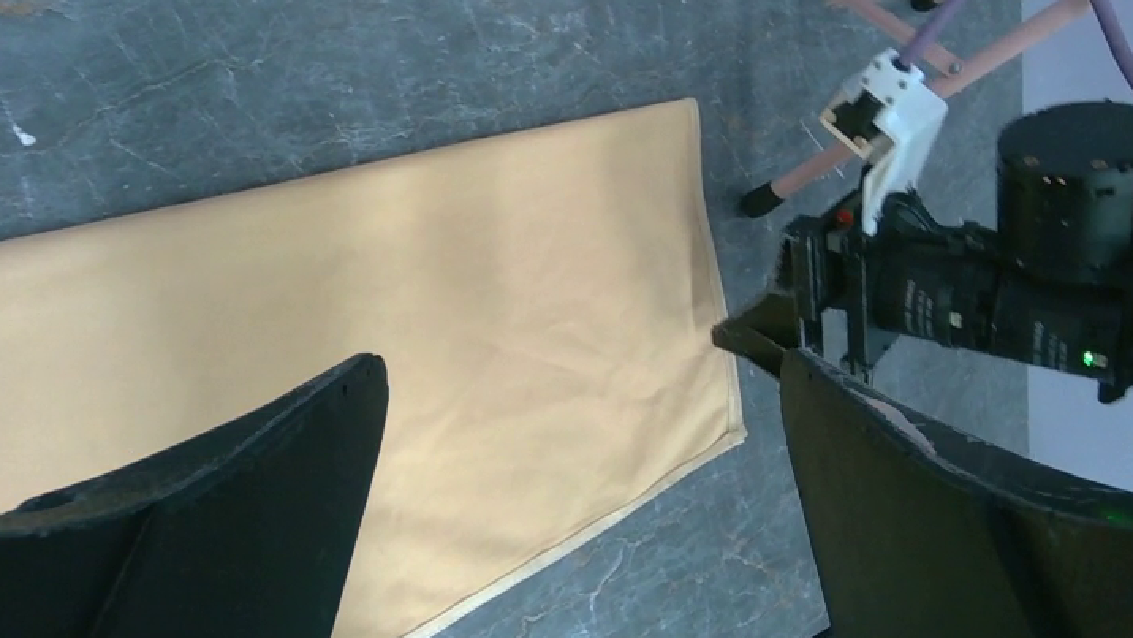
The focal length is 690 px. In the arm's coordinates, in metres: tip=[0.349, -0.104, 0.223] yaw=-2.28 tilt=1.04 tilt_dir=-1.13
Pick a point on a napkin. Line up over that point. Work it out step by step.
Napkin: at (382, 307)
Where the gripper would land: (328, 328)
Offset right in the picture ≈ 0.025 m
Offset up in the picture ≈ 0.009 m
Picture right, in the arm's axes = (cos(yaw), sin(yaw)) = (cos(-2.28), sin(-2.28)) = (-0.651, -0.759)
Picture up, in the arm's axes = (-sin(yaw), cos(yaw)) = (0.759, -0.651)
Move = offset right × picture right + offset up × picture up = 0.025 × (-0.651, -0.759) + 0.009 × (0.759, -0.651) = (-0.009, -0.025) m
Target = tip + move = (0.349, -0.104) + (-0.009, -0.025) = (0.340, -0.129) m
Length of the move = √((-0.009)² + (-0.025)²) = 0.027 m
Already lined up (within 0.02 m)? 0.027 ≥ 0.02, so no
